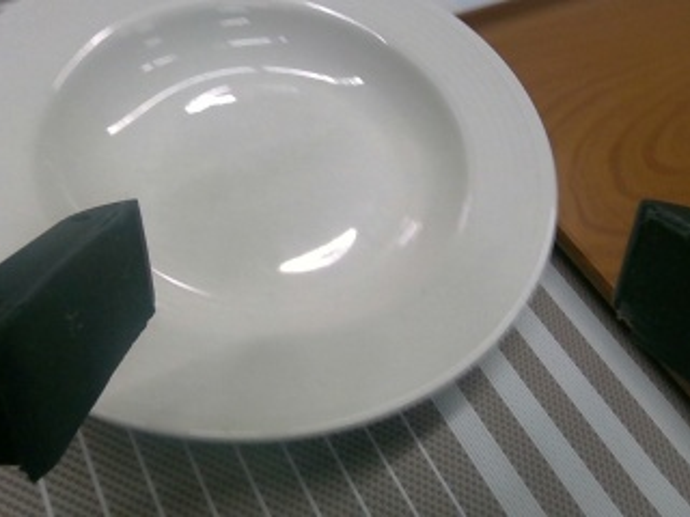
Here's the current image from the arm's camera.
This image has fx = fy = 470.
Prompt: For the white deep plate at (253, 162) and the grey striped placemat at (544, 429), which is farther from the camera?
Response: the white deep plate

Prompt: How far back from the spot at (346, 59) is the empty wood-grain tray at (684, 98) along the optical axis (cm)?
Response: 4 cm

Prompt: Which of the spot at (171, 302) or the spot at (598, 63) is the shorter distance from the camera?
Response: the spot at (171, 302)

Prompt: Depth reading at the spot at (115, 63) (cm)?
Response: 18 cm

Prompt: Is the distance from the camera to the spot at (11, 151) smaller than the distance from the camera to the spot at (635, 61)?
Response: yes

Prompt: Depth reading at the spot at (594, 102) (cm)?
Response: 24 cm

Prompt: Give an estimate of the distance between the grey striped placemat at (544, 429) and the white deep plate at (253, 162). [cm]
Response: 15 cm

